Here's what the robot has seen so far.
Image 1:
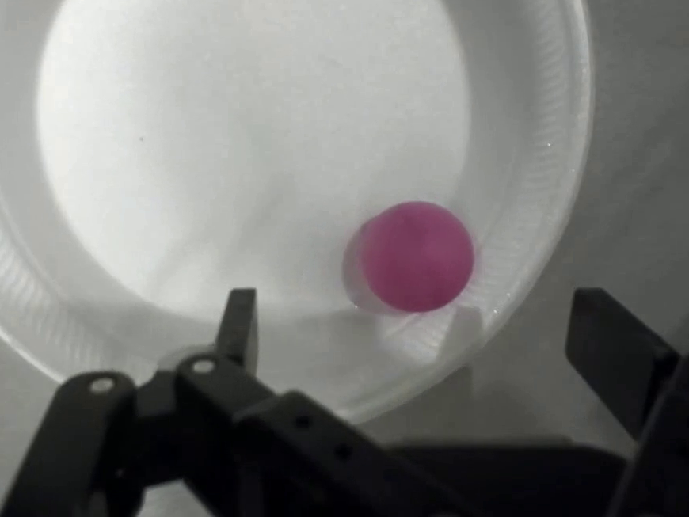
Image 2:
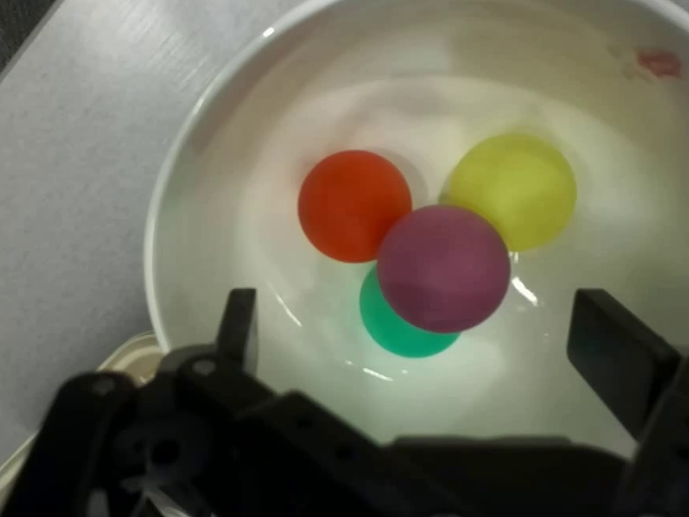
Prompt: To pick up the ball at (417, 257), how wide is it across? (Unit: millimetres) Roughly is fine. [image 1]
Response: I'd put it at 42 mm.

